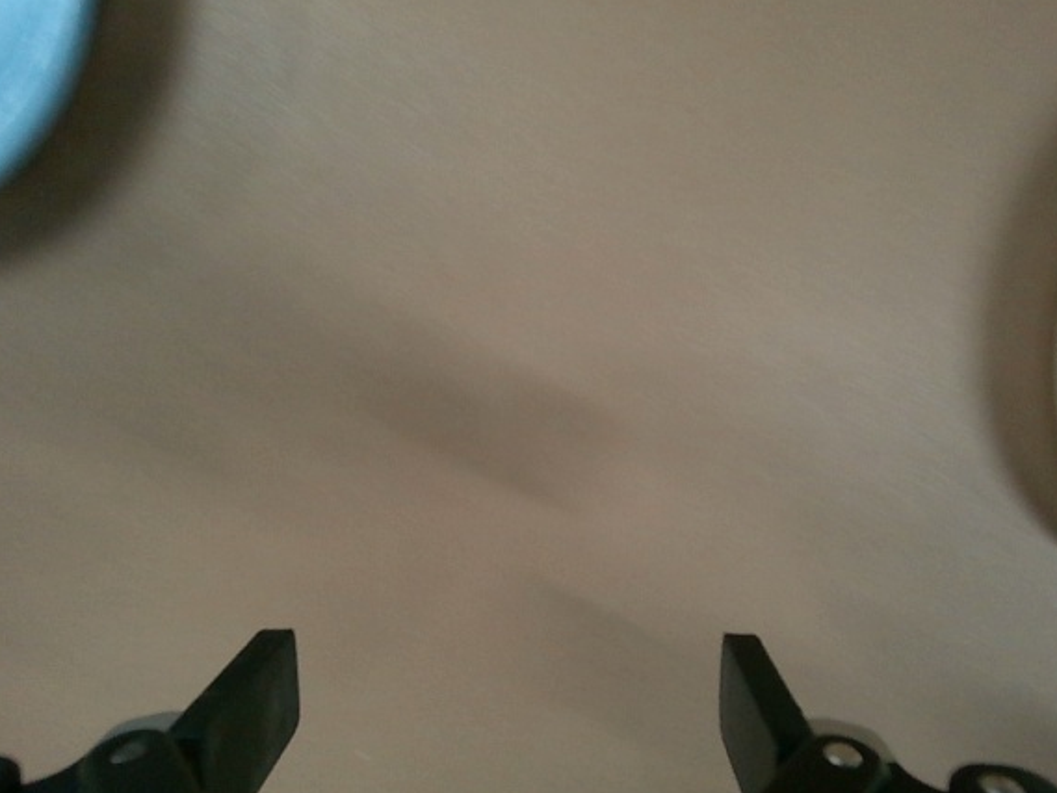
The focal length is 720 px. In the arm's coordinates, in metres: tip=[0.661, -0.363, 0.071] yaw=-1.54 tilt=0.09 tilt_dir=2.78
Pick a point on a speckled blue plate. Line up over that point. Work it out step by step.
Speckled blue plate: at (25, 2)
Where the gripper would land: (530, 551)
Error right in the picture: about -0.135 m
Error up in the picture: about 0.166 m
Picture right, in the arm's axes = (cos(yaw), sin(yaw)) = (cos(-1.54), sin(-1.54)) = (0.031, -1.000)
Picture up, in the arm's axes = (-sin(yaw), cos(yaw)) = (1.000, 0.031)
Move = error right * picture right + error up * picture up = -0.135 * (0.031, -1.000) + 0.166 * (1.000, 0.031) = (0.162, 0.140) m
New position = tip + move = (0.661, -0.363) + (0.162, 0.140) = (0.823, -0.223) m
Length of the move = sqrt(0.162^2 + 0.140^2) = 0.214 m
Lined up before moving (within 0.02 m)? 0.214 >= 0.02, so no
